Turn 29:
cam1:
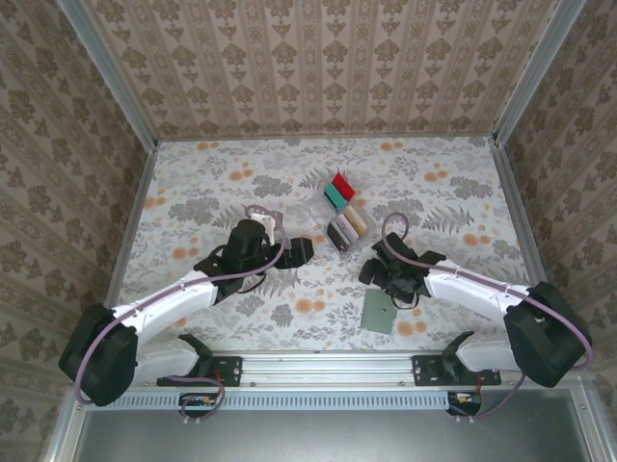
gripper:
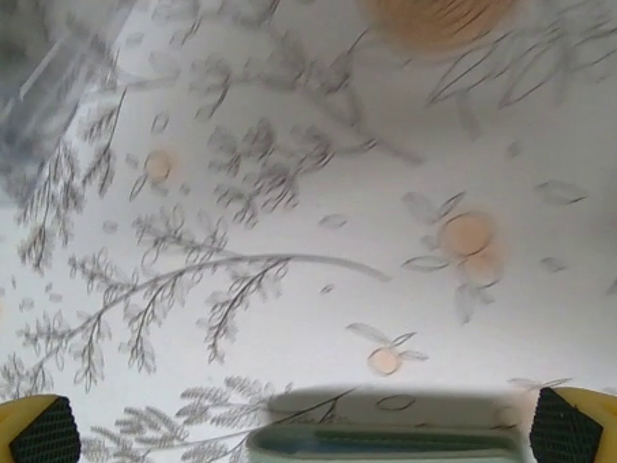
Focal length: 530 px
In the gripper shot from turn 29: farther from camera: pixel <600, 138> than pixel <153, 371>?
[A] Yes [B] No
B
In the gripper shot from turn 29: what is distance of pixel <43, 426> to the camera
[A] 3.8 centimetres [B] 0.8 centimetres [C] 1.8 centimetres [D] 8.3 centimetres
D
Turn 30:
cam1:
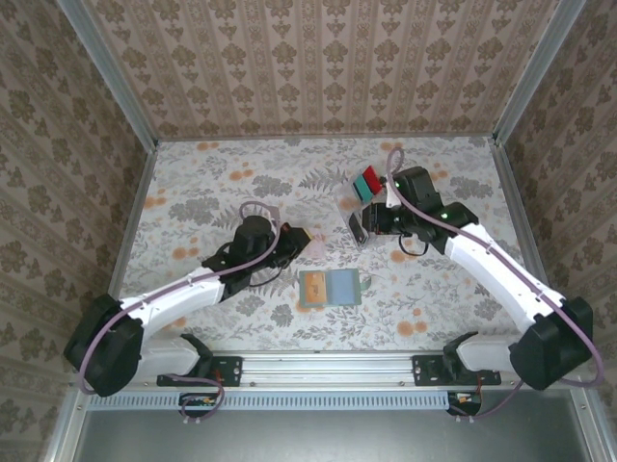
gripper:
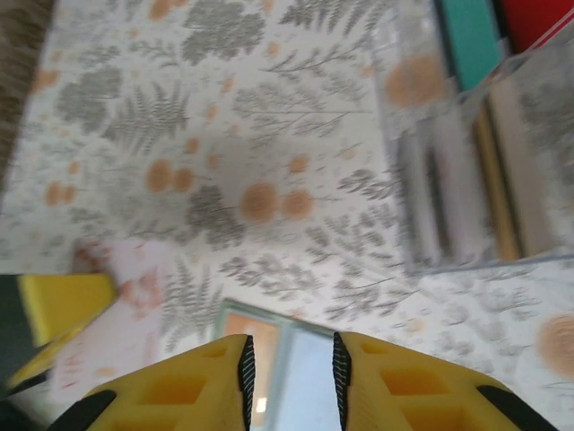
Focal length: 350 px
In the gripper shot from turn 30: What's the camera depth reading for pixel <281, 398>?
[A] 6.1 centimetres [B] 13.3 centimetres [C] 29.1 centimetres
C
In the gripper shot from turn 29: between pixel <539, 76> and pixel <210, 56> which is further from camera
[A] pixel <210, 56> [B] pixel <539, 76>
A
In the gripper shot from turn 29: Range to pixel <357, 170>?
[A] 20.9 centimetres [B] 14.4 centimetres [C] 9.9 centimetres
B
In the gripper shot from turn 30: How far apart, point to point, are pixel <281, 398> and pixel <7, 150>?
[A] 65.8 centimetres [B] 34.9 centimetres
A
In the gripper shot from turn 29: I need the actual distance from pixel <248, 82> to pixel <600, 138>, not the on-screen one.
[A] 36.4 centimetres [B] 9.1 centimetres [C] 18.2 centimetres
B
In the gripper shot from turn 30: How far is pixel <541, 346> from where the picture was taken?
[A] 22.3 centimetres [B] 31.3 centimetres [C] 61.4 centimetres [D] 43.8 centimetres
A
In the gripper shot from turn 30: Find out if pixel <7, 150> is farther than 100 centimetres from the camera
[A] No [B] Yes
A
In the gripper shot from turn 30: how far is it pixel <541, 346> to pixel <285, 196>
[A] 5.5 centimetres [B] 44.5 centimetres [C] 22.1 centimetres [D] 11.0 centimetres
C
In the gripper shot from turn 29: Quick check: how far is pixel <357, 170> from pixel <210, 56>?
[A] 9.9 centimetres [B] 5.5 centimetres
B
